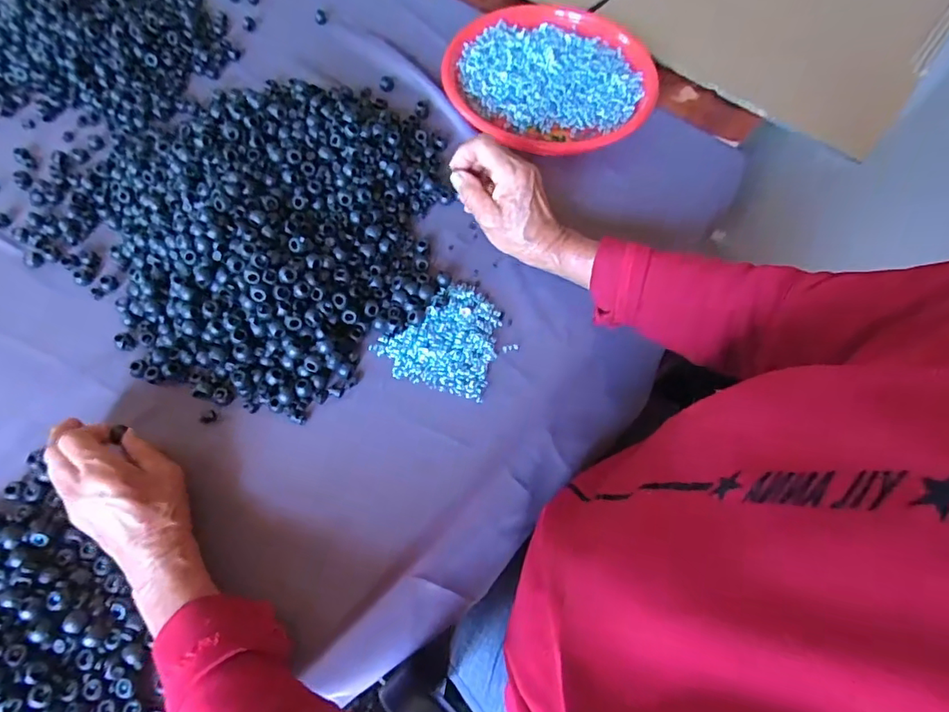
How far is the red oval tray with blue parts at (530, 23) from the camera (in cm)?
63.2
